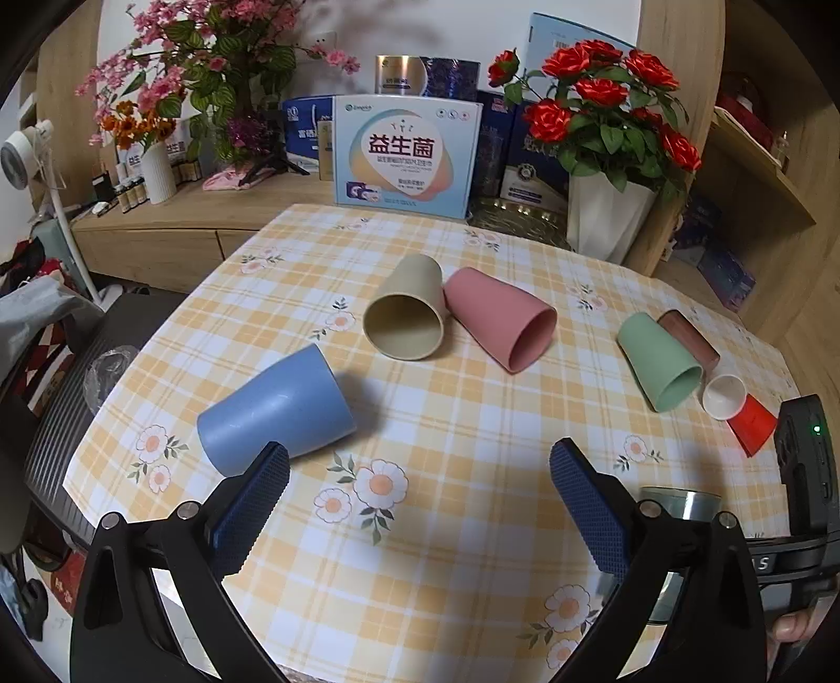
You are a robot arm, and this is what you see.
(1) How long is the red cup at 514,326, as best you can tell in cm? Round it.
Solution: 12 cm.
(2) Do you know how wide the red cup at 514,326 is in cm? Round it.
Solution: 6 cm.
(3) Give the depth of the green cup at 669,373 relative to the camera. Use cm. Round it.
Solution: 25 cm.
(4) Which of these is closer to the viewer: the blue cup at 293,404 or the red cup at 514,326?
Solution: The blue cup.
